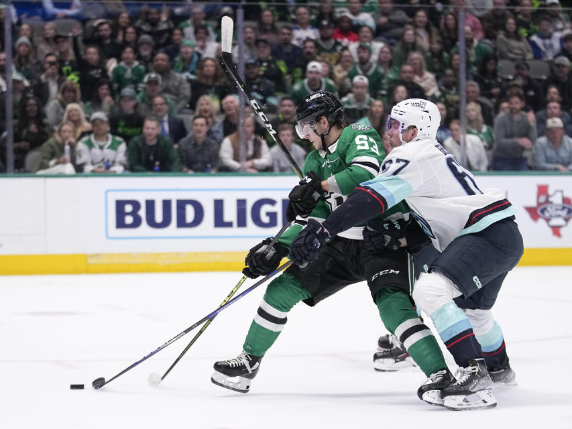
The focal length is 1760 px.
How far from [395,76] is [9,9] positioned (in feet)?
11.8

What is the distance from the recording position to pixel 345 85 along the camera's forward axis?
1620 centimetres

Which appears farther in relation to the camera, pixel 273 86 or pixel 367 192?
pixel 273 86

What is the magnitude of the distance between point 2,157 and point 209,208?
6.33ft

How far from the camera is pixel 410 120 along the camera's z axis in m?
6.43

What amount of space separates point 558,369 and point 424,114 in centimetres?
156

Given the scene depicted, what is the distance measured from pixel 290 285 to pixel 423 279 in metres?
0.86

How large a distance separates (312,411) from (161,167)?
9.95m

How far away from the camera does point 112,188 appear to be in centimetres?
1566

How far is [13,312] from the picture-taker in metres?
11.2

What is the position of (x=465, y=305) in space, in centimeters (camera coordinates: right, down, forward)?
(70, 36, 689)

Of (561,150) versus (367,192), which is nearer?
(367,192)

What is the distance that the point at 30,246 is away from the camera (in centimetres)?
1544

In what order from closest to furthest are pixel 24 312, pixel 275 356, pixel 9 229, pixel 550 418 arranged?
1. pixel 550 418
2. pixel 275 356
3. pixel 24 312
4. pixel 9 229

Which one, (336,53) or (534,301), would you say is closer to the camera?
(534,301)

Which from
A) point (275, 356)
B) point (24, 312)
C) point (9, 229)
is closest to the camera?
point (275, 356)

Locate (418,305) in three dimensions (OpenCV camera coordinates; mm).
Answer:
(456, 313, 6060)

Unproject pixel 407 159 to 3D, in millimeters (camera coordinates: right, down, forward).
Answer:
(422, -190, 6107)

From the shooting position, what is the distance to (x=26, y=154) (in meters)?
15.4

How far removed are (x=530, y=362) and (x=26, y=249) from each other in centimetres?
837

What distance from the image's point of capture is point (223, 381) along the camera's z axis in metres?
6.65

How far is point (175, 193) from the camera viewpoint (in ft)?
52.1

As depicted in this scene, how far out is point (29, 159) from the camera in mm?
15395
